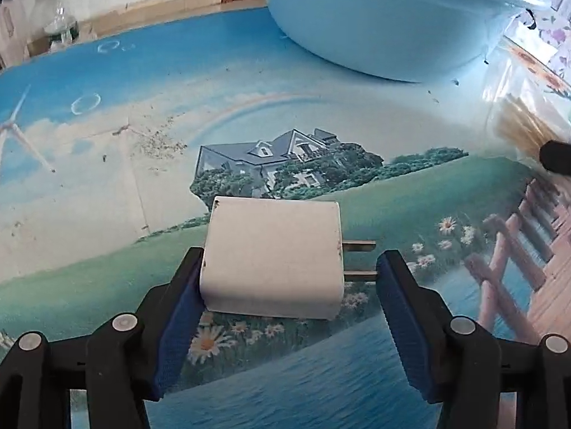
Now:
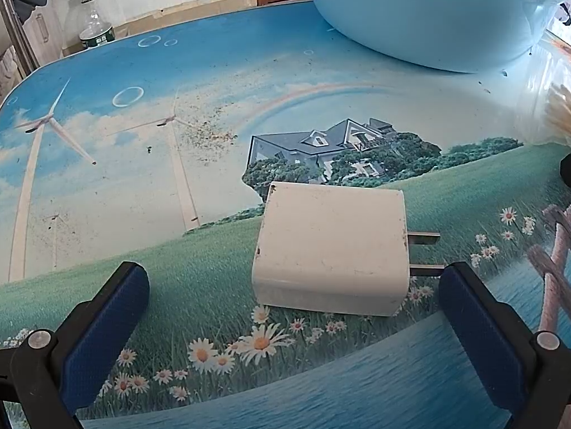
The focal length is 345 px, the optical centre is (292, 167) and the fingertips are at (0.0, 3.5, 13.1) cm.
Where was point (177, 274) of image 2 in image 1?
[129, 280]
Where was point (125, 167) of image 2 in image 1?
[81, 176]
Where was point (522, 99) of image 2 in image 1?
[473, 108]
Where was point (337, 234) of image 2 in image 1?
[274, 248]
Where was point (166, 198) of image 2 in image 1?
[119, 206]
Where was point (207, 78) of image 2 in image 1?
[161, 87]
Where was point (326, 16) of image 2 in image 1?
[280, 24]
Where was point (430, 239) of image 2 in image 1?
[366, 247]
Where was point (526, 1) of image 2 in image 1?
[478, 15]
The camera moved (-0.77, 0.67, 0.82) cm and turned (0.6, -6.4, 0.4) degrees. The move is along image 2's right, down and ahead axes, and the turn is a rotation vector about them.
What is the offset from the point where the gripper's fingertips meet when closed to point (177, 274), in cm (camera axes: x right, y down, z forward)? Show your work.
In image 1: (129, 280)
Lens distortion: too large to triangulate
Estimated depth ≈ 11.6 cm
Right of the camera ≈ -4.2 cm
Down from the camera ≈ 3.9 cm
Offset = (right, down, depth) − fingertips = (-4.2, 3.9, 11.6) − (0.0, 3.5, 13.1) = (-4.2, 0.4, -1.5) cm
If I closed now, would that point be between the fingertips? maybe
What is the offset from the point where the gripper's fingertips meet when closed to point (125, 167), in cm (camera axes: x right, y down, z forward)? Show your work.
In image 1: (81, 176)
Lens distortion: too large to triangulate
Estimated depth ≈ 15.2 cm
Right of the camera ≈ -8.0 cm
Down from the camera ≈ 0.0 cm
Offset = (right, down, depth) − fingertips = (-8.0, 0.0, 15.2) − (0.0, 3.5, 13.1) = (-8.0, -3.5, 2.1) cm
If I closed now, would that point be between the fingertips? no
